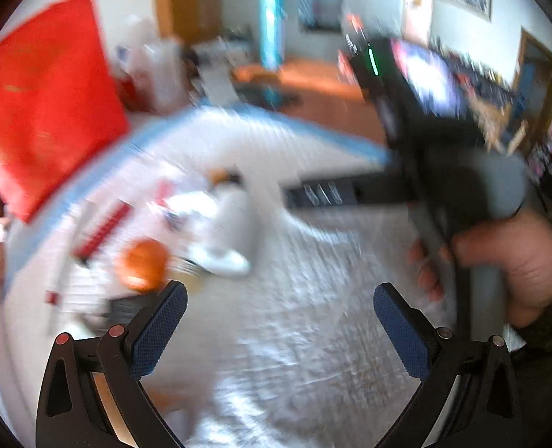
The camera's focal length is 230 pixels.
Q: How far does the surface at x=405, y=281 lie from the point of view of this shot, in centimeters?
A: 15.6
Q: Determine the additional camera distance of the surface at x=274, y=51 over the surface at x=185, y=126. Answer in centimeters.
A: 16.4
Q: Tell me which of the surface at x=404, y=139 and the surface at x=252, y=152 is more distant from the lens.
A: surface at x=252, y=152
